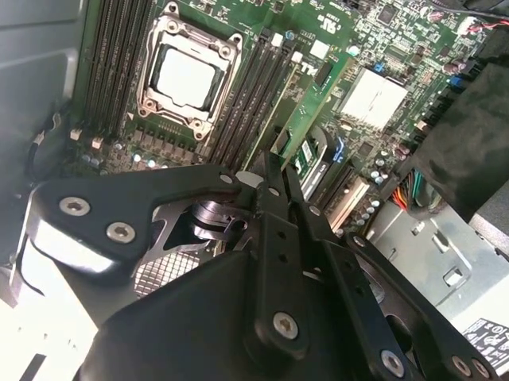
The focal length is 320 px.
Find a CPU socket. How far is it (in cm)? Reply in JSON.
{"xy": [189, 71], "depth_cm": 26.8}
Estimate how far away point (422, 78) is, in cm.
27.5
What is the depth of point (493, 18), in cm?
24.7
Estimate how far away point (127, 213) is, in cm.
8.0
